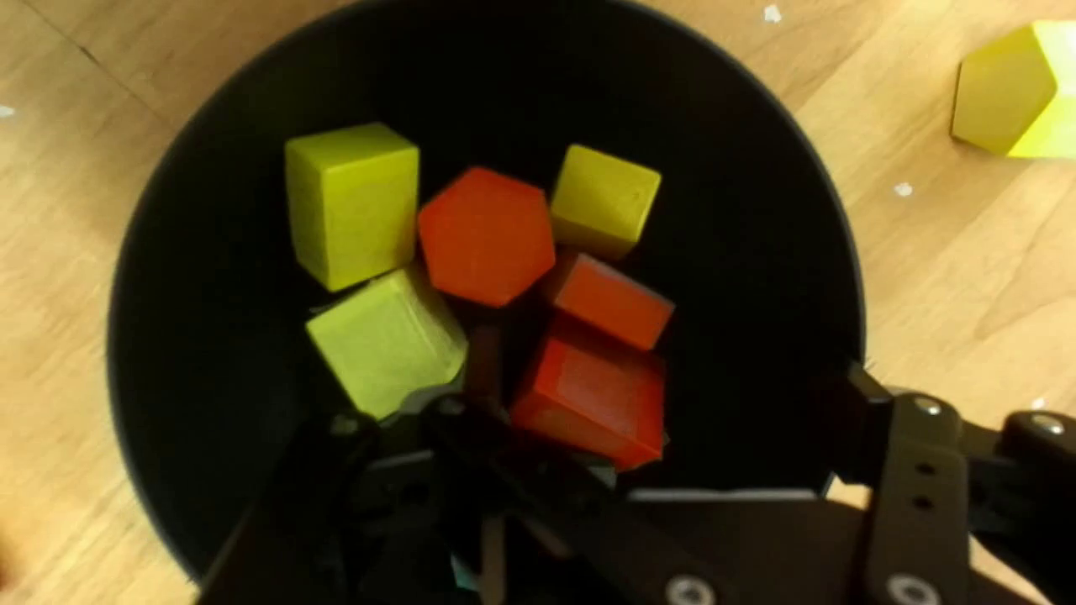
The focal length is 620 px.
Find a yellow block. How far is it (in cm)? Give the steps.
Location: (353, 211)
Endpoints: (348, 128), (363, 281)
Apparent size = sqrt((363 - 348)**2 + (281 - 128)**2) = 154 px
Actual size ~ 3.9 cm
Depth = focal length * actual size / apparent size = 620 * 3.9 / 154 = 15.7 cm
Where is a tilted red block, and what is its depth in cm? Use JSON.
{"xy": [598, 398], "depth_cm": 16.8}
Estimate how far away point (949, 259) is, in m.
0.224
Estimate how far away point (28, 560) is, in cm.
19.7
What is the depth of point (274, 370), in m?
0.181
